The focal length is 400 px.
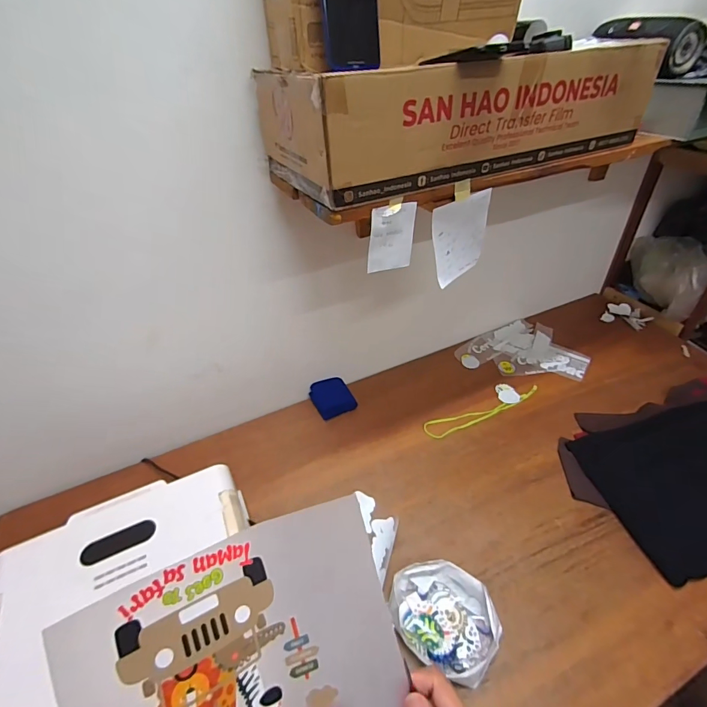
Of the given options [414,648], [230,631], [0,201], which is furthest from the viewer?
[414,648]

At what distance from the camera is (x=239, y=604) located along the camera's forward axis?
285mm

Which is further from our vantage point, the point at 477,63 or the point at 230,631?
the point at 477,63

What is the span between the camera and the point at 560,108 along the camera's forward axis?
63.3 centimetres

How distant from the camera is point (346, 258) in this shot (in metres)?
1.094

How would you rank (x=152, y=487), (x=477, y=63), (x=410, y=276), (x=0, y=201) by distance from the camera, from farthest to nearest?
(x=410, y=276)
(x=152, y=487)
(x=0, y=201)
(x=477, y=63)

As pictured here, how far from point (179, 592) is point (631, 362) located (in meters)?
1.390

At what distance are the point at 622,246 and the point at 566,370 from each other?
59.5cm

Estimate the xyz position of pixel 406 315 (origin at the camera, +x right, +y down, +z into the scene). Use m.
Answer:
(0.166, -0.119, 1.255)

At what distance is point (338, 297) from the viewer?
1139 millimetres

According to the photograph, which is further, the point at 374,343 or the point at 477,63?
the point at 374,343

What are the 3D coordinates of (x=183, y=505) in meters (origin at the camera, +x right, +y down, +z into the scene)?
(-0.320, 0.285, 0.747)

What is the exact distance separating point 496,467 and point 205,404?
777 mm

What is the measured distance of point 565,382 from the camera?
3.966 feet

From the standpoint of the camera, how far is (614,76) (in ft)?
2.111

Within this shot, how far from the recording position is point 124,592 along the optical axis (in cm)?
24.8

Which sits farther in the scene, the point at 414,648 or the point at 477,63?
the point at 414,648

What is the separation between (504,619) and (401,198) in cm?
77.0

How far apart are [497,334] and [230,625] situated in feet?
4.261

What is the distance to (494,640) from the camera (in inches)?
27.49

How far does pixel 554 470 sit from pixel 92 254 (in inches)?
44.01

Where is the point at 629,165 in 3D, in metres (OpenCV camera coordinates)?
(0.889, -0.605, 1.279)

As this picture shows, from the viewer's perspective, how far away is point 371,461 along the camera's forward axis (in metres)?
1.031
